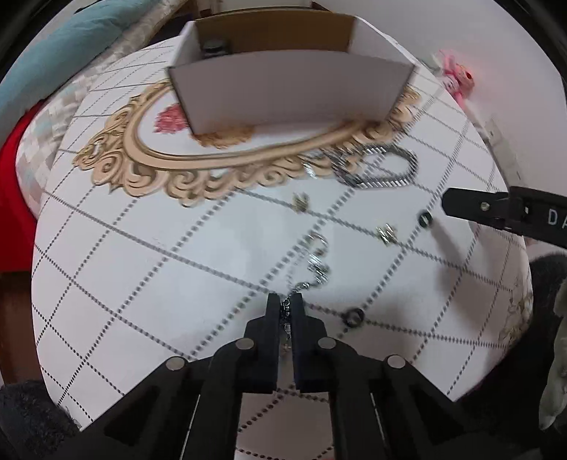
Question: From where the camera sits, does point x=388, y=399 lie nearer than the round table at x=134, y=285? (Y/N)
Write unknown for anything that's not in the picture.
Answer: Y

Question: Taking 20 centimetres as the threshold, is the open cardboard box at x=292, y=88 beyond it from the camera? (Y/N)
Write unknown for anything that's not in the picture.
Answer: N

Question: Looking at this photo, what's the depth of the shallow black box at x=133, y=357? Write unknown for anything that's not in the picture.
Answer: unknown

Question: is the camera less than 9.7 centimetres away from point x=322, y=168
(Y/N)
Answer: N

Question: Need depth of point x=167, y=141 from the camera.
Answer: 16.5 centimetres

